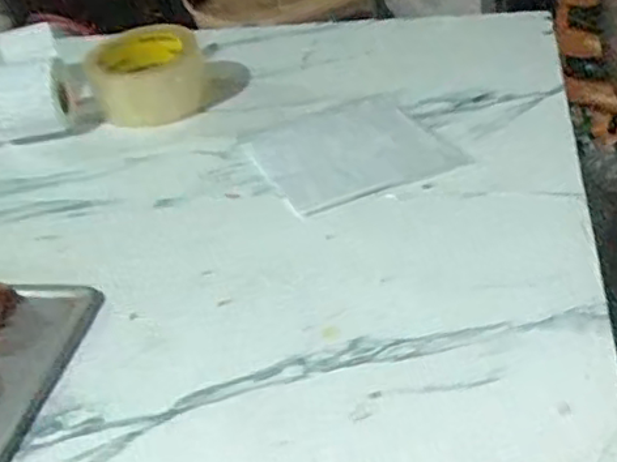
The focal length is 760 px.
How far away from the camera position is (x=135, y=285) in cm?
47.1

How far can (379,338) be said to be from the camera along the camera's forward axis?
402mm

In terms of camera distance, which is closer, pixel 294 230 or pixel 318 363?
pixel 318 363

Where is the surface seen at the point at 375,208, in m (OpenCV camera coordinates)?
(0.045, -0.015, 0.510)

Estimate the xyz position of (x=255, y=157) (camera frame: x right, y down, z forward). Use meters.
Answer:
(-0.041, -0.057, 0.590)

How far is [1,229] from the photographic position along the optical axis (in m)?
0.553

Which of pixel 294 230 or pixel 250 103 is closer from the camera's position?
pixel 294 230

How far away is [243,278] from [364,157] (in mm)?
152

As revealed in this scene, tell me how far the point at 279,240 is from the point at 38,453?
195mm

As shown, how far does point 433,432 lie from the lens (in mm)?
346

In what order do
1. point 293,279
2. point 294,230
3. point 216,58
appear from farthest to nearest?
point 216,58 > point 294,230 > point 293,279

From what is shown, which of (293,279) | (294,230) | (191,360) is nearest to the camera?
(191,360)

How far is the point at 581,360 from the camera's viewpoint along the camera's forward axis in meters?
0.371

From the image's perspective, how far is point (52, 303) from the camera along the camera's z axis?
0.464 metres

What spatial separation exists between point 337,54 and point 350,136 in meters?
0.171

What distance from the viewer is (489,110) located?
2.008ft

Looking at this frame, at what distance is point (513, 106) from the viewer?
0.610 m

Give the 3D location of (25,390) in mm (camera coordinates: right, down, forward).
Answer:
(-150, 85, 407)

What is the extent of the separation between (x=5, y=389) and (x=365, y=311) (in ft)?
0.646

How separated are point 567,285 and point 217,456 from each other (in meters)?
0.211

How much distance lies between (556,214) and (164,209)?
0.878 ft

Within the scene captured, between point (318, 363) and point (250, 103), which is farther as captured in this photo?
point (250, 103)

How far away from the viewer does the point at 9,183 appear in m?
0.609
